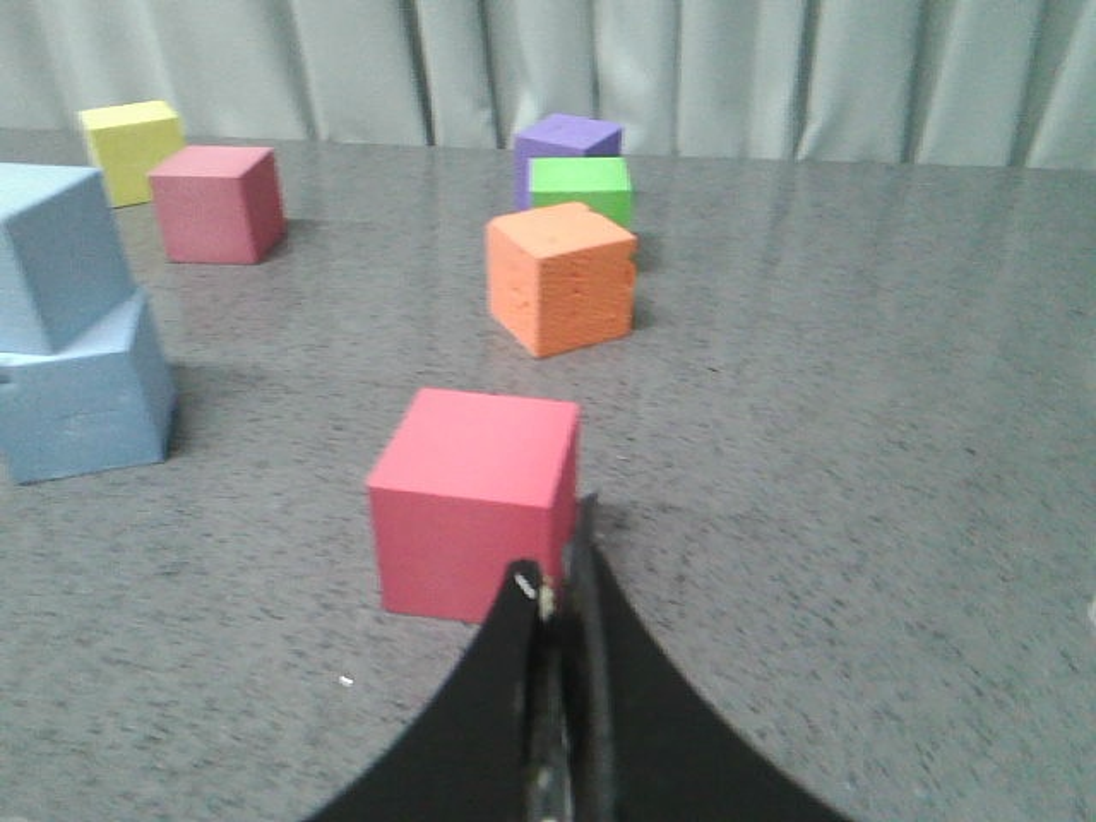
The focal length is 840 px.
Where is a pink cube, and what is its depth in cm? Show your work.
Pixel: (214, 192)
Edges: (154, 204), (281, 204)
Apparent span = 281 - 154 = 127 px
Real span ≈ 8.1 cm
Depth = focal length · real span / apparent span = 840 · 8.1 / 127 = 53.6 cm
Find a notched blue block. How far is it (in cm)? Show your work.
Pixel: (62, 257)
Edges: (67, 166), (67, 345)
Apparent span = 345 - 166 = 179 px
Real span ≈ 7.6 cm
Depth = focal length · real span / apparent span = 840 · 7.6 / 179 = 35.7 cm
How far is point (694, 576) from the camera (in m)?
0.323
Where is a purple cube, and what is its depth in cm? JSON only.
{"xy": [560, 136], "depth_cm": 60.2}
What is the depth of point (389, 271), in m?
0.556
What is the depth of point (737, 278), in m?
0.543
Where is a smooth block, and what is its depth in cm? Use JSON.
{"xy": [470, 487], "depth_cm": 27.5}
